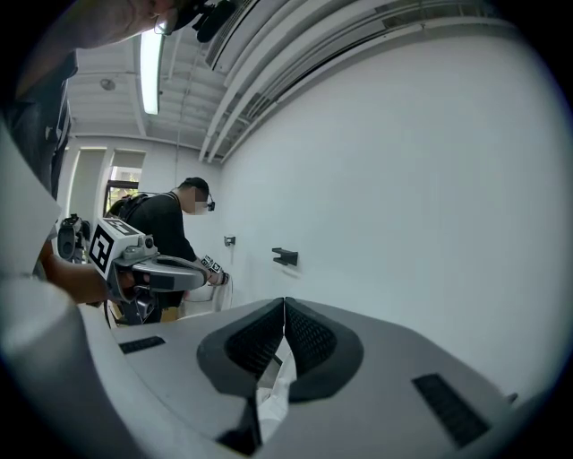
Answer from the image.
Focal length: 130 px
How far back from the lens is pixel (240, 168)?
167.4 centimeters.
How far back from the lens is pixel (365, 257)?
55.0 centimeters.
Quick one: depth of pixel (284, 170)?
99.4 centimeters.
From this vantage point, how far off is pixel (277, 219)?
103.6 centimeters.
Under 82 centimeters from the camera, pixel (255, 180)?
No.
How much more depth does pixel (196, 246) have than pixel (386, 261)?
174.0 centimeters.
Please determine how far apart pixel (365, 257) and pixel (240, 168) are.
177.8 centimeters.
Straight-line distance, pixel (255, 180) to pixel (196, 246)?
178.5 centimeters.
